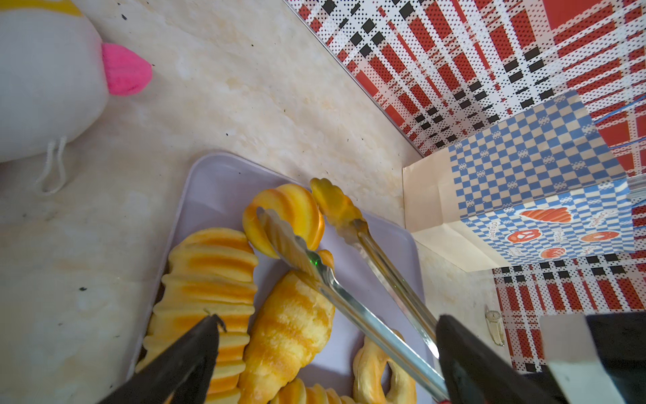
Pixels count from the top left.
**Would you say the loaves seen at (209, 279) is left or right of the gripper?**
left

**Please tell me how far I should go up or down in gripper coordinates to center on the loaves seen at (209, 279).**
down 0.027 m

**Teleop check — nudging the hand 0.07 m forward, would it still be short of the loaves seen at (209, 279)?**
no

